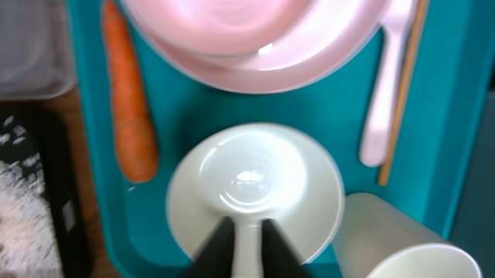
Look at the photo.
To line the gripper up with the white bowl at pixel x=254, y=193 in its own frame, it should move 0.01m right and 0.05m down.
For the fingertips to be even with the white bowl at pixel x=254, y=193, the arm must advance 0.09m.
